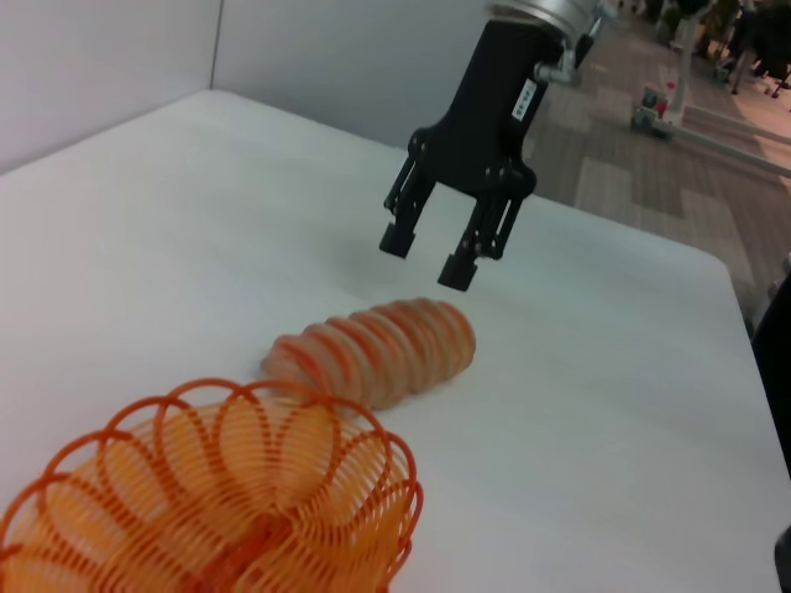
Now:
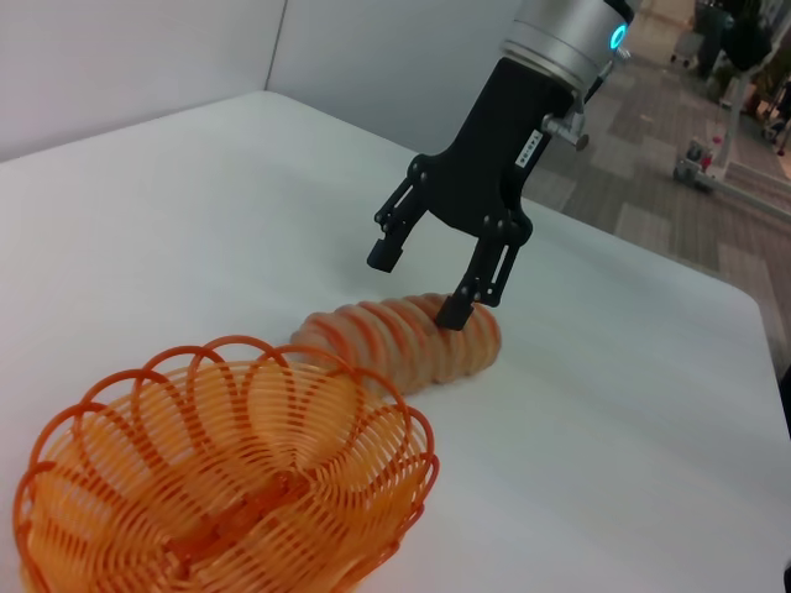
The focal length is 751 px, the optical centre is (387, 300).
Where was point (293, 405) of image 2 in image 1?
[268, 442]
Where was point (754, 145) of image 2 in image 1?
[708, 86]
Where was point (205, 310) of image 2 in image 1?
[169, 341]
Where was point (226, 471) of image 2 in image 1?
[205, 521]
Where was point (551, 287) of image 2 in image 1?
[520, 272]
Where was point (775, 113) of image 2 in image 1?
[726, 52]
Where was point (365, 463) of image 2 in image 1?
[347, 494]
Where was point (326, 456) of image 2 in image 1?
[307, 490]
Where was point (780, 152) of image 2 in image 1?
[734, 91]
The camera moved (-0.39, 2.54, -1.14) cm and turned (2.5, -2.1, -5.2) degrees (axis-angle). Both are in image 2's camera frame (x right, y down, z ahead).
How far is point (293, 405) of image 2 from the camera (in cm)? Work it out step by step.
In image 1: (268, 442)
Lens distortion: small
Corrected for the turn = (268, 442) rotated by (-2.5, 2.1, 5.2) degrees = (281, 465)
Shift in y = 465 - 405 = 60 px
Pixels from centre = 465 - 300 = 165 px
Depth = (focal length · move down - pixels from centre · move ahead) / shift = (751 · 2.54 - 165 · (-1.14)) / 60 = (1907.54 - (-188.1)) / 60 = 2095.64 / 60 = 34.9 cm
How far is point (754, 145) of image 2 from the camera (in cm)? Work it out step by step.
In image 1: (708, 86)
Lens distortion: small
Corrected for the turn = (708, 86) rotated by (-2.5, 2.1, 5.2) degrees = (754, 149)
Shift in y = 149 - 145 = 4 px, too small to triangulate
Depth by eye ≈ 461.4 cm
